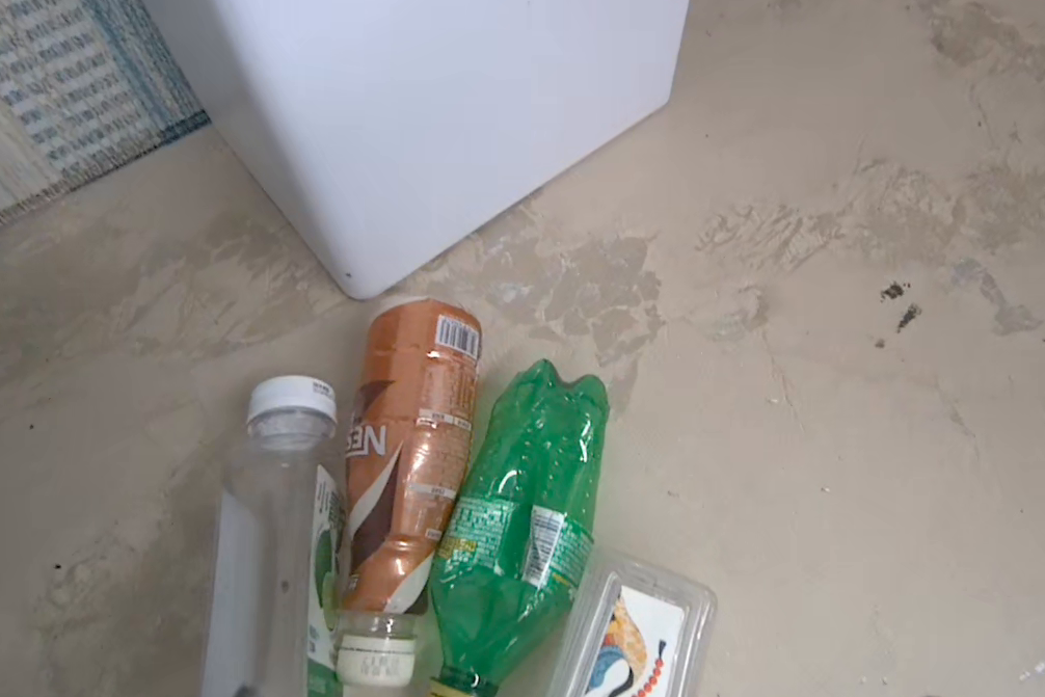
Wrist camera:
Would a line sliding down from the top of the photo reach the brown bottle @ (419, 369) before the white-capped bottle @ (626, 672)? Yes
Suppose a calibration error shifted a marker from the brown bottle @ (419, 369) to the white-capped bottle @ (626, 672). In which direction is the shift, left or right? Right
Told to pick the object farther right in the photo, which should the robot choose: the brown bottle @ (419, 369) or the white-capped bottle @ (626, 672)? The white-capped bottle
